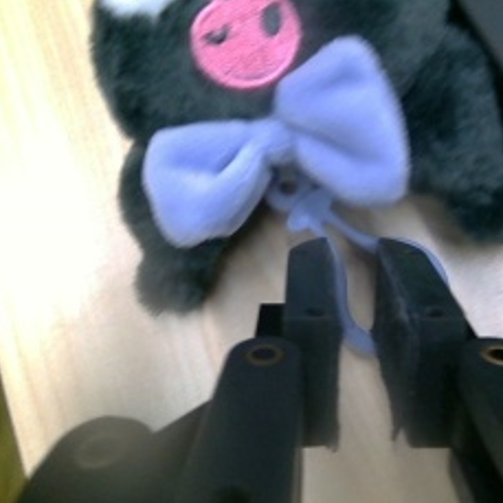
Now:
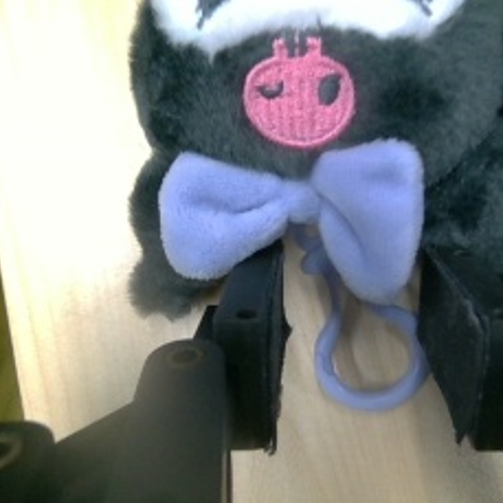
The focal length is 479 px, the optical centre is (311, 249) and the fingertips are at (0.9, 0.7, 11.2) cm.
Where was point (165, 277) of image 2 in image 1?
[166, 265]
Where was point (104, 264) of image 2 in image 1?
[94, 269]
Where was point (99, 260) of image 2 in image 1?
[87, 265]
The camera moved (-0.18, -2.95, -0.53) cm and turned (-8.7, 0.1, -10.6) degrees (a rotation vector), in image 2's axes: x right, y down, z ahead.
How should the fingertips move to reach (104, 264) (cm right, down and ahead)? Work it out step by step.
In image 1: (94, 269)
Lens distortion: small
Without the rotation = (94, 269) rotated by (8.7, -0.1, 10.6) degrees = (97, 155)
Shift in y = 155 − 264 = -109 px
Pixels from centre = 155 − 249 = -94 px
Depth = (focal length × move down − pixels from centre × move ahead) / shift = (479 × (-2.95) − (-94) × (-0.53)) / (-109) = (-1413.05 − 49.82) / (-109) = -1462.87 / (-109) = 13.4 cm
Right of the camera = (x − centre x) × depth / focal length = (104 − 311) × 13.4 / 479 = -5.8 cm
Down from the camera = (y − centre y) × depth / focal length = (264 − 249) × 13.4 / 479 = 0.4 cm
Offset = (right, down, depth) − fingertips = (-5.8, 0.4, 13.4) − (0.9, 0.7, 11.2) = (-6.7, -0.3, 2.2) cm
Would the fingertips close on that exact spot? no
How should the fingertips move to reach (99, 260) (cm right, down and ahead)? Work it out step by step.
In image 1: (87, 265)
Lens distortion: small
Without the rotation = (87, 265) rotated by (8.7, -0.1, 10.6) degrees = (91, 150)
Shift in y = 150 − 260 = -110 px
Pixels from centre = 150 − 249 = -99 px
Depth = (focal length × move down − pixels from centre × move ahead) / shift = (479 × (-2.95) − (-99) × (-0.53)) / (-110) = (-1413.05 − 52.47) / (-110) = -1465.52 / (-110) = 13.3 cm
Right of the camera = (x − centre x) × depth / focal length = (99 − 311) × 13.3 / 479 = -5.9 cm
Down from the camera = (y − centre y) × depth / focal length = (260 − 249) × 13.3 / 479 = 0.3 cm
Offset = (right, down, depth) − fingertips = (-5.9, 0.3, 13.3) − (0.9, 0.7, 11.2) = (-6.8, -0.4, 2.1) cm
Would the fingertips close on that exact spot? no
